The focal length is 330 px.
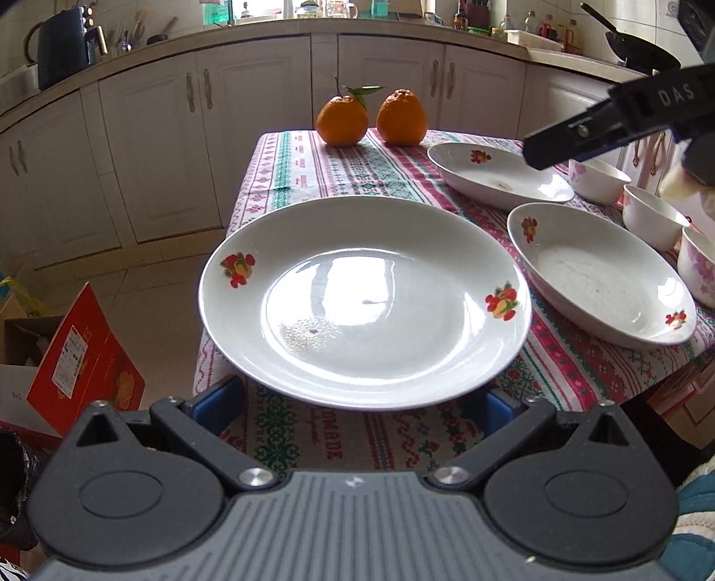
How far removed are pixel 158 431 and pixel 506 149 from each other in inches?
26.54

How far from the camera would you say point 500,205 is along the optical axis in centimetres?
29.8

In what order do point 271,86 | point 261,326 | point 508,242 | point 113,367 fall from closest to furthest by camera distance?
point 261,326 → point 508,242 → point 113,367 → point 271,86

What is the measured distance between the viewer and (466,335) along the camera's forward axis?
174 mm

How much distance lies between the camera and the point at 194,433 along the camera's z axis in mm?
76

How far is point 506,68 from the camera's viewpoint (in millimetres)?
952

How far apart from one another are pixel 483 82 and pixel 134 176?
1331 mm

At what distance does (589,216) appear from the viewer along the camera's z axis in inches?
10.20

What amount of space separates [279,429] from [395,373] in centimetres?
6.1

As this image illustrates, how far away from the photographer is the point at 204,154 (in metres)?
0.985

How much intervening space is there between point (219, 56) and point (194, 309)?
842mm

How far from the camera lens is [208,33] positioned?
2.286ft

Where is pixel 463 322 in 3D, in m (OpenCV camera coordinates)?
(0.062, 0.013, 0.183)

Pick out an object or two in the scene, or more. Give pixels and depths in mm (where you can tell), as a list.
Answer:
- patterned cloth [340,179]: 360 mm
- wok [639,49]
- plate [364,300]: 201 mm
- kettle [63,45]

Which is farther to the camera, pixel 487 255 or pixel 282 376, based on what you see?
pixel 487 255

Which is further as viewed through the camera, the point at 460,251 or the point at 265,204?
the point at 265,204

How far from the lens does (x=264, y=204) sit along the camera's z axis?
1.011 ft

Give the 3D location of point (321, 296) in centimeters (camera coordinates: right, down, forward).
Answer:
(-2.0, -0.2, 20.2)
